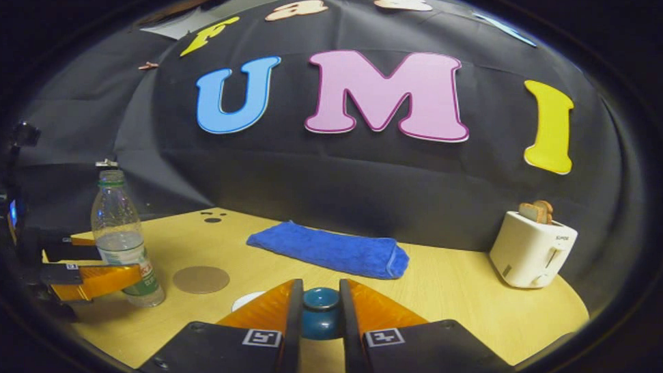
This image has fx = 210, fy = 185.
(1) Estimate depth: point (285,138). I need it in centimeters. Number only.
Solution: 52
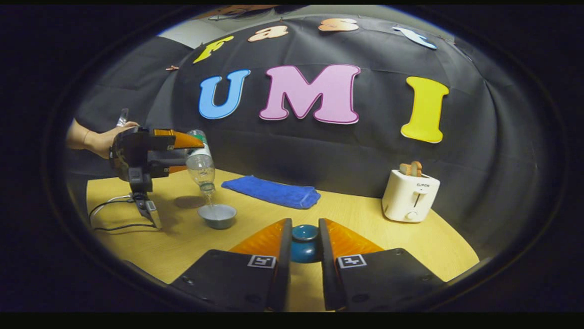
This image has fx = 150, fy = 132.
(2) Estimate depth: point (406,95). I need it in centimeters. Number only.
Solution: 35
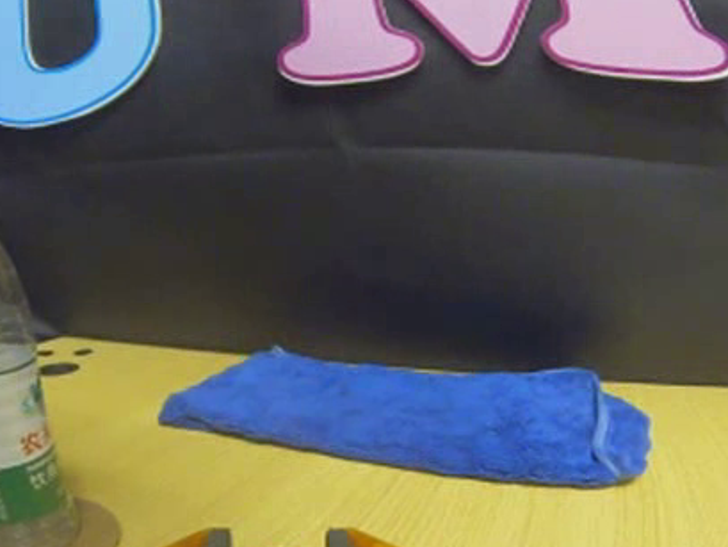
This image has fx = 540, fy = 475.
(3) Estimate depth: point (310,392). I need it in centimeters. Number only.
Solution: 41
